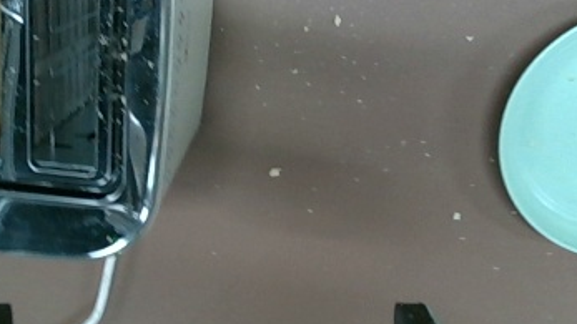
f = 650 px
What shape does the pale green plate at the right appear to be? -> It appears to be round.
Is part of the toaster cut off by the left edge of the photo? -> Yes, the toaster runs past the left edge of the photo.
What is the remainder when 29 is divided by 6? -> The remainder is 5.
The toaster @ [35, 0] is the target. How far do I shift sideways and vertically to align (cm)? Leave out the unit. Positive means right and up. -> -9.7, 8.5
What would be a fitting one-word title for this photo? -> Crumbs
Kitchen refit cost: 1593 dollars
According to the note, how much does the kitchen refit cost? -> The kitchen refit costs 1593 dollars.
